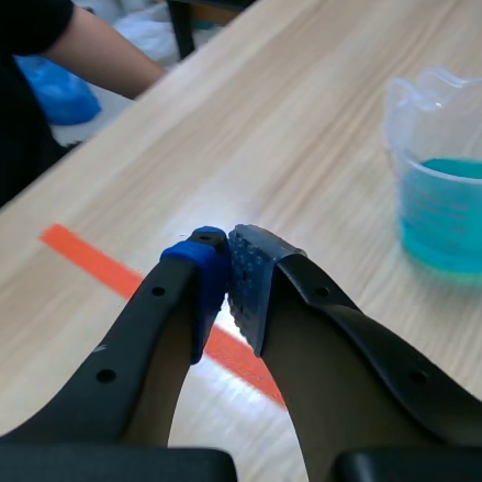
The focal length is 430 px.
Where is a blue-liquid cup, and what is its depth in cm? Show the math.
Pixel: (464, 136)
Edge pixels: (463, 80), (463, 271)
Size in pixels = 271 - 80 = 191 px
Actual size ~ 11.4 cm
Depth = focal length * actual size / size in pixels = 430 * 11.4 / 191 = 25.7 cm
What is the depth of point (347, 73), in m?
0.430
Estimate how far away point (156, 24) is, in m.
2.147
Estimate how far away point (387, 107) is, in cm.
38.3
